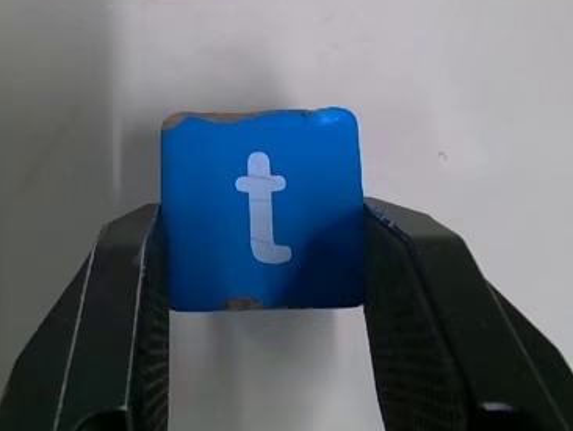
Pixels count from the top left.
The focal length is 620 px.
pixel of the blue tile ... (260, 209)
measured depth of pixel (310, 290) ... 4 inches.
